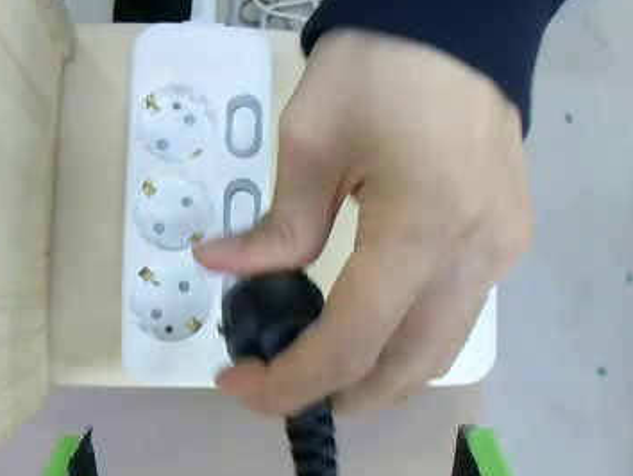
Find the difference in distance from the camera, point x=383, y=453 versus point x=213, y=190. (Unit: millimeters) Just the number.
97
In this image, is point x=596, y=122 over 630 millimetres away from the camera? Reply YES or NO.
YES
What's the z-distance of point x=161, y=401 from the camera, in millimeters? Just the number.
375
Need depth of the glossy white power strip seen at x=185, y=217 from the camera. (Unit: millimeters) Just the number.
301
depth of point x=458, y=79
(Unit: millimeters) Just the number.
165
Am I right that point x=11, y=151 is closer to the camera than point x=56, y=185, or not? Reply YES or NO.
YES
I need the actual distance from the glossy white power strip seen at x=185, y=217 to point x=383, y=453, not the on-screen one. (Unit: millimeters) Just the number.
208
